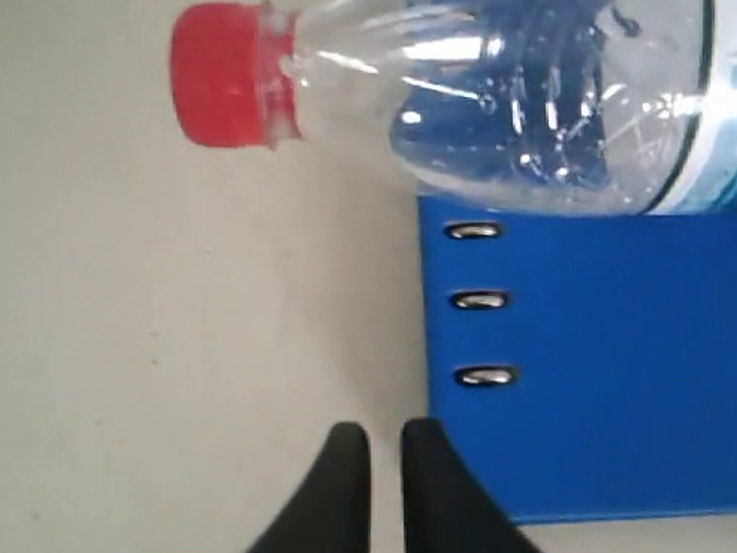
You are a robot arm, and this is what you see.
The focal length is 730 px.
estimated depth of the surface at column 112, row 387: 20.0cm
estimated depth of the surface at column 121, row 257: 21.8cm
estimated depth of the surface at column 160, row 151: 23.3cm
